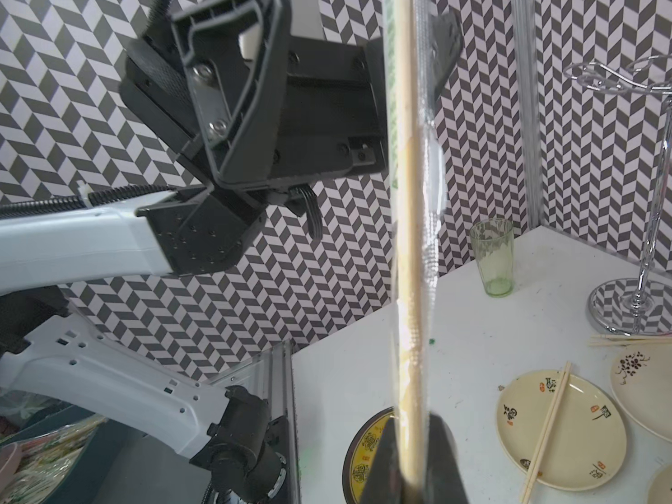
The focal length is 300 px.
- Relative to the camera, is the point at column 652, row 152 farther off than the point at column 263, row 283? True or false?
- False
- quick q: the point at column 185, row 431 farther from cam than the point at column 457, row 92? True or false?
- False
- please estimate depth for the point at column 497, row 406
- 0.395 m
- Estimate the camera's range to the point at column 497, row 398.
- 0.416 m
